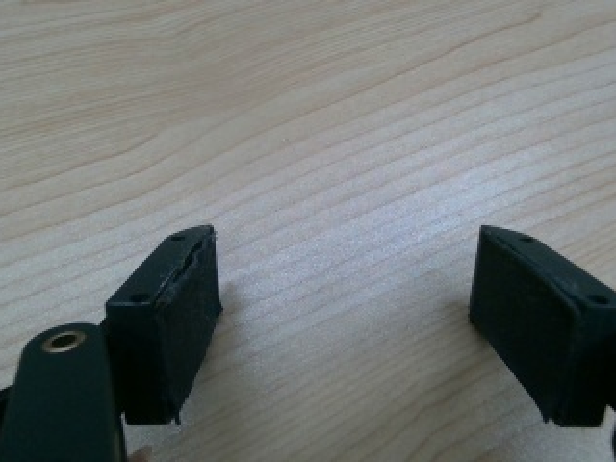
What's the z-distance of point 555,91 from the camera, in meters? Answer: 0.146 m.
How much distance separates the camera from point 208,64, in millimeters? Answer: 152 mm.
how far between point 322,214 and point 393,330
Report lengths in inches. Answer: 1.5 in.
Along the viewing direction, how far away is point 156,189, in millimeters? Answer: 124 mm.
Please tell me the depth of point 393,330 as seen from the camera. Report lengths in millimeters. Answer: 103 mm.
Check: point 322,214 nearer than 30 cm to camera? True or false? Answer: True.
